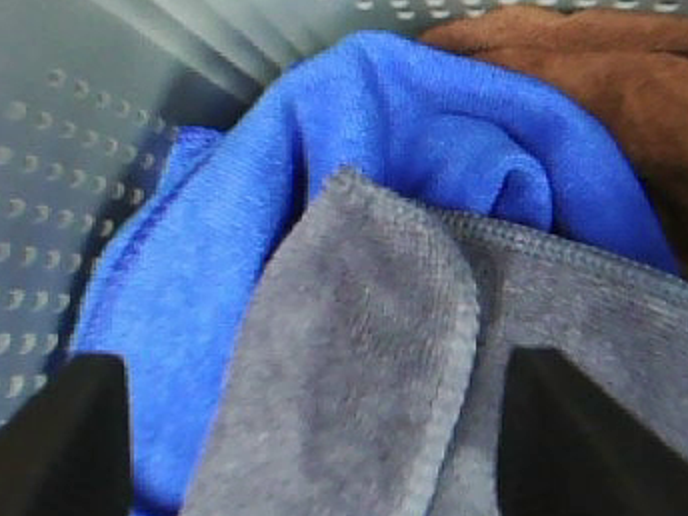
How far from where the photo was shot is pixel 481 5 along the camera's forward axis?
25.0cm

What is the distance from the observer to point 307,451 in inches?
7.91

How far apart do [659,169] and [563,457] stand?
6.32 inches

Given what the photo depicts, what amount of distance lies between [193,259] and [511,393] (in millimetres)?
123

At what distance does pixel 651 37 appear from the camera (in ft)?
0.792

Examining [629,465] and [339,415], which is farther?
[339,415]

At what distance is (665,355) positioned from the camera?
0.201 metres

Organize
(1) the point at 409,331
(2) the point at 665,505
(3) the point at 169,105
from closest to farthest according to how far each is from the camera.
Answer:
(2) the point at 665,505 < (1) the point at 409,331 < (3) the point at 169,105

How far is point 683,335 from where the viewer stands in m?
0.201

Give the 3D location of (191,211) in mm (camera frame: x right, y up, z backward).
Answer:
(-36, 11, -229)

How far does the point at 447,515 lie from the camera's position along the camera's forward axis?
0.206m

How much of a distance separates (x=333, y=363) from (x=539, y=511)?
0.096 metres

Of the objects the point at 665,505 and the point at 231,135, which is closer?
the point at 665,505

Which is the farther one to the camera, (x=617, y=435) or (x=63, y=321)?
(x=63, y=321)

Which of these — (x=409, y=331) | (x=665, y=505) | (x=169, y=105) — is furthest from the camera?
(x=169, y=105)

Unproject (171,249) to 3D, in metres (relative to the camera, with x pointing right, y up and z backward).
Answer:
(-0.040, 0.002, -0.229)

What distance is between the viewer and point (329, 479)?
198 mm

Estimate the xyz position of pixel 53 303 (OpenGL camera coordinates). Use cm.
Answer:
(-7.3, -1.1, -24.7)

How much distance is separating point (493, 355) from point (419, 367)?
22 mm

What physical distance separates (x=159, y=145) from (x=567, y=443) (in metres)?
0.199

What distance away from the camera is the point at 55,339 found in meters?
0.252

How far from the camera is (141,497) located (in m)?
0.222
